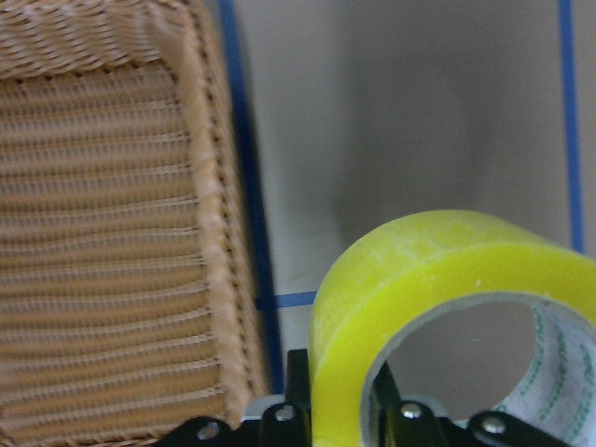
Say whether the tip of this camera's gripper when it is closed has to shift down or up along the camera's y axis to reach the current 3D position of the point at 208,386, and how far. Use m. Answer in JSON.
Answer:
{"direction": "down", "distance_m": 0.062}

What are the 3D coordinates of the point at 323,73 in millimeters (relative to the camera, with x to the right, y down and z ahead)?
(15, -107, 309)

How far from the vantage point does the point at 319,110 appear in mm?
312

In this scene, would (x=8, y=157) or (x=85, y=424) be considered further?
(x=85, y=424)

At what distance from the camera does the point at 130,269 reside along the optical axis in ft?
1.008

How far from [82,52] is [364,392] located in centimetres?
26.9

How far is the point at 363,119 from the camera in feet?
1.029

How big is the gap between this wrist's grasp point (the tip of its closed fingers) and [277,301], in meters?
0.171

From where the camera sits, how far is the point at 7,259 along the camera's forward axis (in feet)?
1.004

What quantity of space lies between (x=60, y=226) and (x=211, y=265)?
0.119 metres

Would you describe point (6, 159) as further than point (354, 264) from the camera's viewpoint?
Yes

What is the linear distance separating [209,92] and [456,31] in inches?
7.29

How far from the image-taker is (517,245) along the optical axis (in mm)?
120

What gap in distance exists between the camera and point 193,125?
0.899ft

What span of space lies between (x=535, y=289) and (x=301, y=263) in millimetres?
216

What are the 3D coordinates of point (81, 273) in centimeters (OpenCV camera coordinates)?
(-15.8, 3.6, 30.8)

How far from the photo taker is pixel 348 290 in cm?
13.5

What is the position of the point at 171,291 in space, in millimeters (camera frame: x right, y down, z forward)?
(-93, 50, 308)

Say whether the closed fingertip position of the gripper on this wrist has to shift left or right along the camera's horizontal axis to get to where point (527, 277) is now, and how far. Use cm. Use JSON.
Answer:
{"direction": "right", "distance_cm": 5.1}

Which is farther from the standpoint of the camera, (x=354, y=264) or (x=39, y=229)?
(x=39, y=229)

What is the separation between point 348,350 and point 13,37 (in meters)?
0.271

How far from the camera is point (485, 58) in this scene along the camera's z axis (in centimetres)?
30.9

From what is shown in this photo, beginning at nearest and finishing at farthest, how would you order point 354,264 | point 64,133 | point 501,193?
point 354,264 < point 64,133 < point 501,193

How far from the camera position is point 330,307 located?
0.140m

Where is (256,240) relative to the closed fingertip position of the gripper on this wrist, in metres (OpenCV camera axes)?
(-0.046, -0.045, 0.162)

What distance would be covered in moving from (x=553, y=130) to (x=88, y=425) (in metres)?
0.412

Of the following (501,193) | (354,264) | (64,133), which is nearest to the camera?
(354,264)
